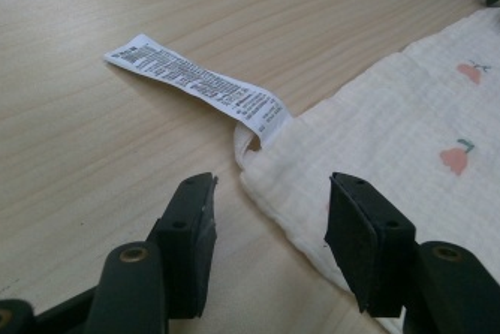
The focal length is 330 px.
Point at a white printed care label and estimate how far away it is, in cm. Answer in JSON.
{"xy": [241, 99], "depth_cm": 15.5}
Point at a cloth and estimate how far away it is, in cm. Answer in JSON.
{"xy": [437, 128], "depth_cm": 18.2}
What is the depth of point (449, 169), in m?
0.169
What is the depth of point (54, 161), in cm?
12.7
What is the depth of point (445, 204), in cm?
15.7
